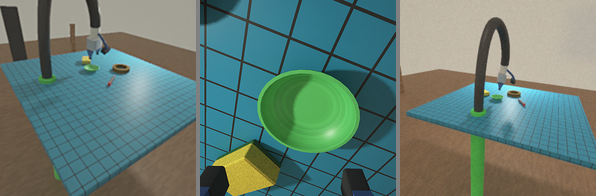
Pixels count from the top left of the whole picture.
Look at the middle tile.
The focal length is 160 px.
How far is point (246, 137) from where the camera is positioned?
218 millimetres

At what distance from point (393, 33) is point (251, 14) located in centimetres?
11.1

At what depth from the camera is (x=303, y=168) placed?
22.9 cm

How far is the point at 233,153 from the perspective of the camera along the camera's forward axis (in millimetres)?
221

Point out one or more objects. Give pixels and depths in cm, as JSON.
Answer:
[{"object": "bowl", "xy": [308, 111], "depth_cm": 17.0}, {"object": "sponge", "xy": [249, 168], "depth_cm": 19.7}]

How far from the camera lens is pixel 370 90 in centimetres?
15.0

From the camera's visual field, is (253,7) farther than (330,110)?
No

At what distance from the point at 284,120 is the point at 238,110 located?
0.06m

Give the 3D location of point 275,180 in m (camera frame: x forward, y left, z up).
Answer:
(0.210, 0.029, -0.105)

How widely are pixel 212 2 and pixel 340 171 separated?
0.759 ft

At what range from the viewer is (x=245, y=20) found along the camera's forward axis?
0.454 feet

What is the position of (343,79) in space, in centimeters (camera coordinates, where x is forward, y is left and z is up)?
(14.9, -4.1, 1.7)

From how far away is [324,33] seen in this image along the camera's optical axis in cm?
13.2

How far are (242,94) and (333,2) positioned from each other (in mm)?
125

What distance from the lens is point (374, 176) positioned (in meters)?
0.21

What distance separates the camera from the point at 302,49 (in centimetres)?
14.2
